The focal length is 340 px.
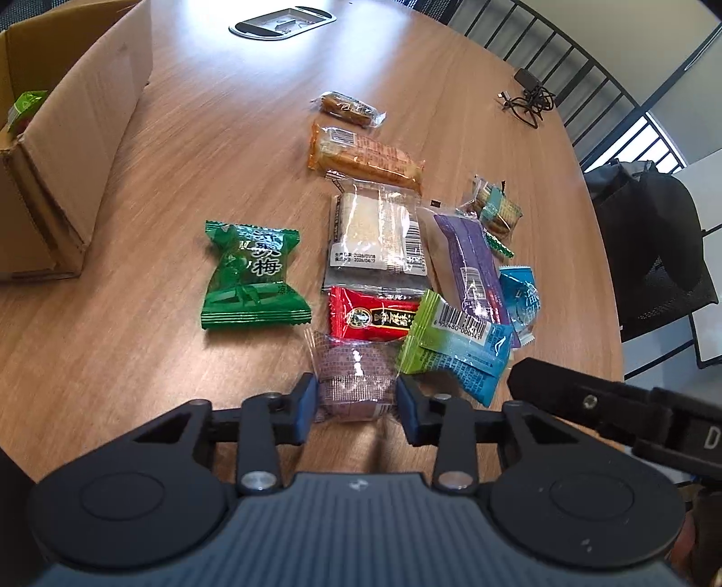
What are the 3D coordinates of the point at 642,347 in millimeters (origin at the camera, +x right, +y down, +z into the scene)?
(1264, 195, 1087)

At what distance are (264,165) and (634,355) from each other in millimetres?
1610

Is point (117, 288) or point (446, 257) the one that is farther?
point (446, 257)

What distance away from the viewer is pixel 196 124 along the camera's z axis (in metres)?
0.226

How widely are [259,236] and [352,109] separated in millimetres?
187

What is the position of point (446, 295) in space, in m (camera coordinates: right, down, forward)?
(0.058, -0.005, 0.212)

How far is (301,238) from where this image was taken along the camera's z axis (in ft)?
0.699

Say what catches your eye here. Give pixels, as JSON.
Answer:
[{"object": "box", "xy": [67, 149]}, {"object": "clear purple snack", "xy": [352, 375]}]

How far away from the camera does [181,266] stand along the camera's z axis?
174 mm

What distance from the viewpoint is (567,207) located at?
40.7cm

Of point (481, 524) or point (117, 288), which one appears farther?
point (117, 288)

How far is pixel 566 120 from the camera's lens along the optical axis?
1.394 metres

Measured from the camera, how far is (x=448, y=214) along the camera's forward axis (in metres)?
0.239

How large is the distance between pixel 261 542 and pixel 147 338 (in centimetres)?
14.4

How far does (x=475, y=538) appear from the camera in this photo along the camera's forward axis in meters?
0.043

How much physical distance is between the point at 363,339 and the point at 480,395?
74 mm

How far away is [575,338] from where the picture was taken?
28.2 centimetres

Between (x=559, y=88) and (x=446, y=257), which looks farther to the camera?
(x=559, y=88)
